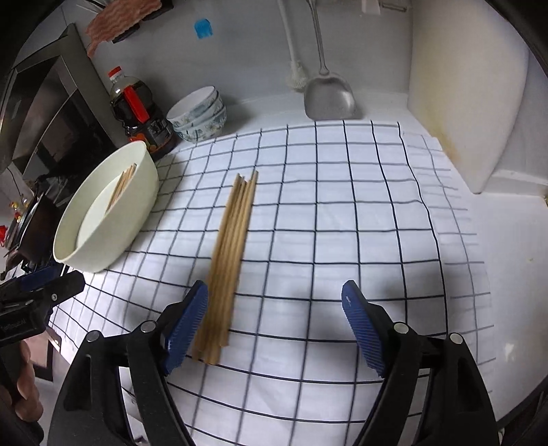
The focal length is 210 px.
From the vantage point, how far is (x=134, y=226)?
27.2 centimetres

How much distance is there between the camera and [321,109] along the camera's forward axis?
0.317 meters

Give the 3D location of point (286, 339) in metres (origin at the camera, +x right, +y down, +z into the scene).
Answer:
(0.011, 0.095, 0.175)

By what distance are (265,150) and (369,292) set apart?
258 millimetres

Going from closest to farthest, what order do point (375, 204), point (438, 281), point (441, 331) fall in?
point (441, 331)
point (438, 281)
point (375, 204)

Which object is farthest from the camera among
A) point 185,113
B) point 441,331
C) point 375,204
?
point 185,113

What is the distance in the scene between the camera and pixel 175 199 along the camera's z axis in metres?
0.315

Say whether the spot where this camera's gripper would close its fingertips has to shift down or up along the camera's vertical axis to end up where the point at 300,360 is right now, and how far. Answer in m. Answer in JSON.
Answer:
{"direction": "down", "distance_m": 0.074}

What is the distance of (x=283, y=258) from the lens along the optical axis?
22.2 centimetres

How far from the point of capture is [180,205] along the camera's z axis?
304mm

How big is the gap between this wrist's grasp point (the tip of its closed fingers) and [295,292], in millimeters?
75

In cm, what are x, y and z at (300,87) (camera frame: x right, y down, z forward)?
(5.2, -29.6, 35.2)

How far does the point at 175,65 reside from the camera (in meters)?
0.316

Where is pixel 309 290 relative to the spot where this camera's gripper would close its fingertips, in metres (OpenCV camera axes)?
(0.032, 0.018, 0.068)

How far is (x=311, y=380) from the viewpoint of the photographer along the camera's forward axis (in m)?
0.148

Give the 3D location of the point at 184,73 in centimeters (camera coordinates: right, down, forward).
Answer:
(-20.1, -35.7, 33.6)

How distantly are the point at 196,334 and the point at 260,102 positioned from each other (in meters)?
0.446

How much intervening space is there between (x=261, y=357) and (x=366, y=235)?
162 mm

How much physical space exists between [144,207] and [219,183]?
0.128m

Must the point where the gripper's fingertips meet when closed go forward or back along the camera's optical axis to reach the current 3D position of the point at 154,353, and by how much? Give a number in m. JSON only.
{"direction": "back", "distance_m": 0.071}

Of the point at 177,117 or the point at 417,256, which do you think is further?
the point at 177,117

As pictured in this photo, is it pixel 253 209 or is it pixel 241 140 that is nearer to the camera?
pixel 253 209

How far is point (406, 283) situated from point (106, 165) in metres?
0.604

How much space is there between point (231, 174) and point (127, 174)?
26.1 centimetres

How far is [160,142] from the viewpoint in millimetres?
396

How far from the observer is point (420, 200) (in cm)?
21.5

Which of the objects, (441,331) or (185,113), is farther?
(185,113)
